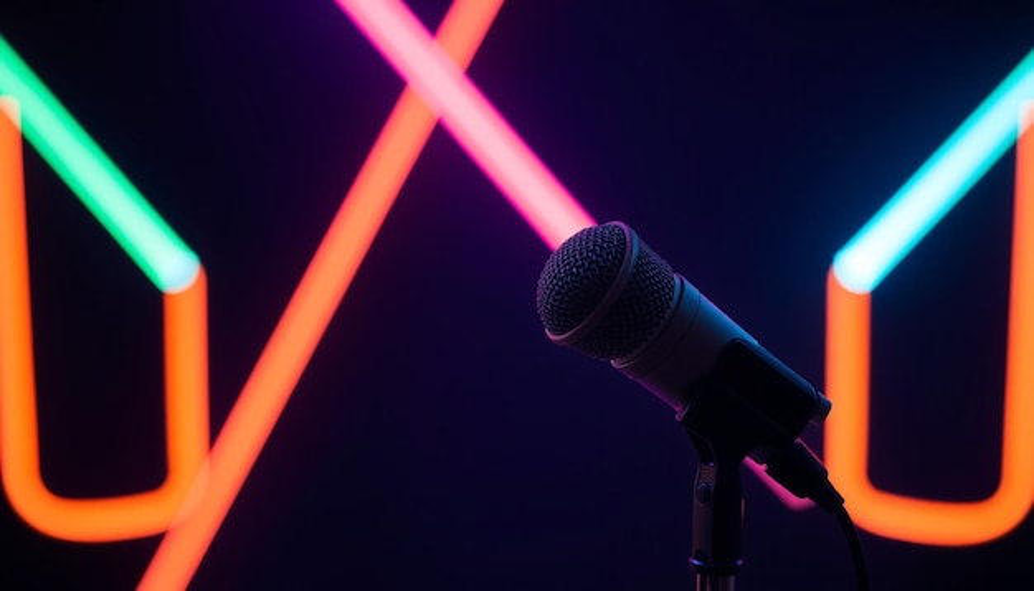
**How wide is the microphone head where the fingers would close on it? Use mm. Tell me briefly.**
59 millimeters or so.

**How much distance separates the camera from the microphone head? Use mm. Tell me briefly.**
404 millimeters from the camera.

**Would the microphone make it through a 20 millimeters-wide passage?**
Nope

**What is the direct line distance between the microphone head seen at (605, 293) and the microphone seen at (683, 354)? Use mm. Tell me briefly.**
It comes to 49 millimeters.

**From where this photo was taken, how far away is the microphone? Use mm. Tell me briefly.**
Depth: 421 millimeters.

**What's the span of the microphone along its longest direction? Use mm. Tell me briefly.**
I'd say 172 millimeters.

